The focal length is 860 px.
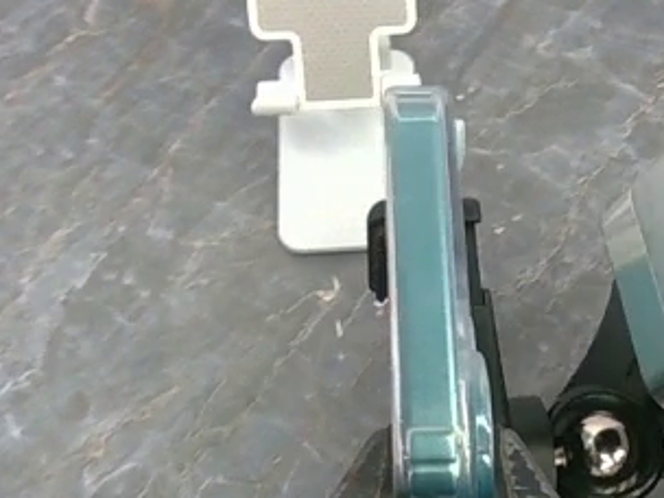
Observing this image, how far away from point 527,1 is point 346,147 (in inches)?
5.28

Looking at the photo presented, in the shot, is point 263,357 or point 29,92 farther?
point 29,92

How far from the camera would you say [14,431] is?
373 mm

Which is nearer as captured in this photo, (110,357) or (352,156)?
(110,357)

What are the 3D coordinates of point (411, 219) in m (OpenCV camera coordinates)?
(0.012, -0.004, 0.130)

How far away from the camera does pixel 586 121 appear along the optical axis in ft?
1.372

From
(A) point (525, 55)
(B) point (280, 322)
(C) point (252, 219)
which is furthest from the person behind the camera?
(A) point (525, 55)

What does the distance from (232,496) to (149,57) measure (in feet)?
0.757

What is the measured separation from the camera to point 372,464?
0.402ft

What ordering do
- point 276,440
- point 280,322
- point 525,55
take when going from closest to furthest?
point 276,440
point 280,322
point 525,55

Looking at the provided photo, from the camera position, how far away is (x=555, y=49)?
441mm

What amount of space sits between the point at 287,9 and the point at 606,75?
17.3 cm

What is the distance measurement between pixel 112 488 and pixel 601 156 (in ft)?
0.876

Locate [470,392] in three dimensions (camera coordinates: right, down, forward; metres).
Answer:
(0.019, 0.020, 0.117)

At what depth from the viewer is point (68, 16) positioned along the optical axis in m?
0.478

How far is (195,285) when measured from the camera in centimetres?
39.7

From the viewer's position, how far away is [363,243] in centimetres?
39.2

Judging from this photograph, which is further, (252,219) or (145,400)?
(252,219)

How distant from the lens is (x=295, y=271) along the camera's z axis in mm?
395

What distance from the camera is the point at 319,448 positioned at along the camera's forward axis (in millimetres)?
354

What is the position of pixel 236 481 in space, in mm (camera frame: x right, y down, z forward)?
(-39, 95, 352)

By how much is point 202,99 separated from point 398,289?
33.8cm

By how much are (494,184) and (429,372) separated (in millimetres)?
299
